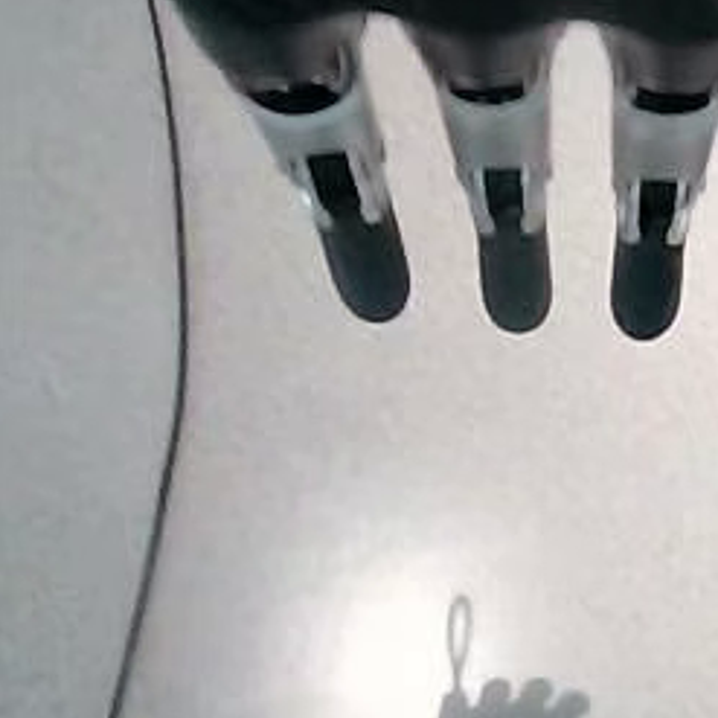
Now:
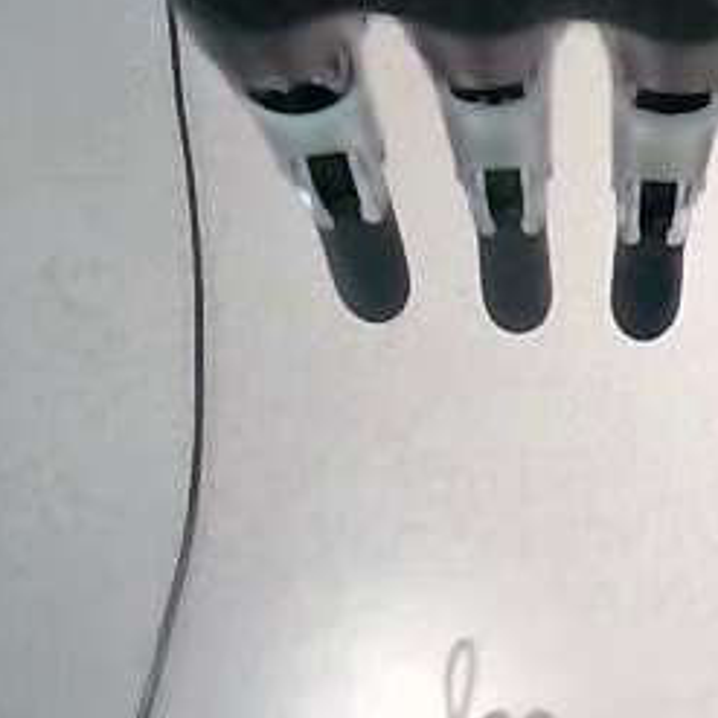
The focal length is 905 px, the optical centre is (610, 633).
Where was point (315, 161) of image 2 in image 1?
on the gripper
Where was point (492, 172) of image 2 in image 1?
on the gripper
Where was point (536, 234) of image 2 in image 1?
on the gripper
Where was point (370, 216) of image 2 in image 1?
on the gripper
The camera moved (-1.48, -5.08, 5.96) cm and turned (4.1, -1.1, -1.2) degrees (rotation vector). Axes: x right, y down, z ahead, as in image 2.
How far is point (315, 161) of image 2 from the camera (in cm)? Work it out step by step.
In image 1: it moves with the camera, so can't triangulate
Estimated depth ≈ 13.9 cm
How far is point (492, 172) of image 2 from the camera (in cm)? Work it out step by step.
In image 1: it moves with the camera, so can't triangulate
Estimated depth ≈ 17.1 cm
